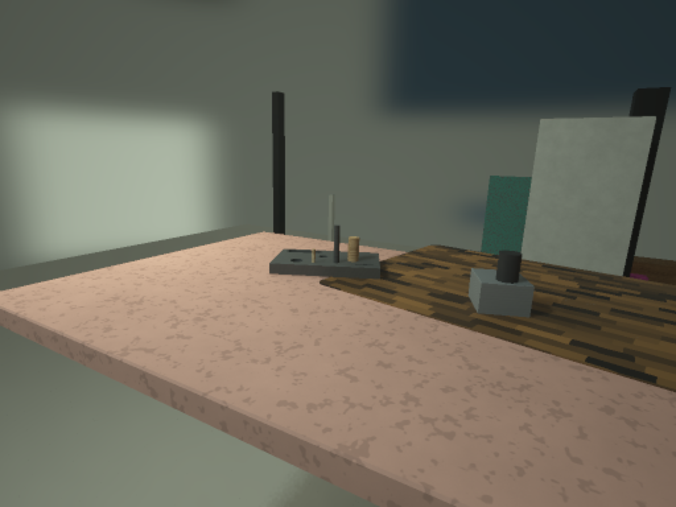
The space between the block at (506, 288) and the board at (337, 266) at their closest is 0.138 m.
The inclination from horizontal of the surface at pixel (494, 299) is 90 degrees.
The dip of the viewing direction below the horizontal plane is 14 degrees.
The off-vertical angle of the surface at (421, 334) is 90 degrees.
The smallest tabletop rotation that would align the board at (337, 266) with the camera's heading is 86 degrees.
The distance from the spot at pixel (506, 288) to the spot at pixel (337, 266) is 0.255 m.
